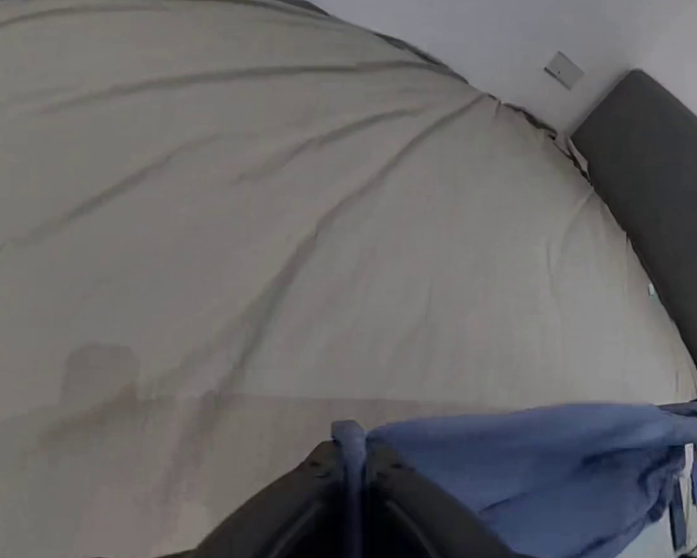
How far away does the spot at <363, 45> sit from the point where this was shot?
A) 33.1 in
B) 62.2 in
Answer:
A) 33.1 in
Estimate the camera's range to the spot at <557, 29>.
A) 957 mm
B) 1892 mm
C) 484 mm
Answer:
A) 957 mm
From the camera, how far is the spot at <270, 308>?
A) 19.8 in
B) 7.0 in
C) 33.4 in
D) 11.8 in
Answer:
D) 11.8 in
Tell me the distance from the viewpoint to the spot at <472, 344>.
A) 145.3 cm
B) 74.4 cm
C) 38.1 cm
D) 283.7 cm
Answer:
C) 38.1 cm
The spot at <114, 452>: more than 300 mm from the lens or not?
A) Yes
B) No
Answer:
B) No
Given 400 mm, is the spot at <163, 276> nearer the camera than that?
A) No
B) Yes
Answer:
B) Yes
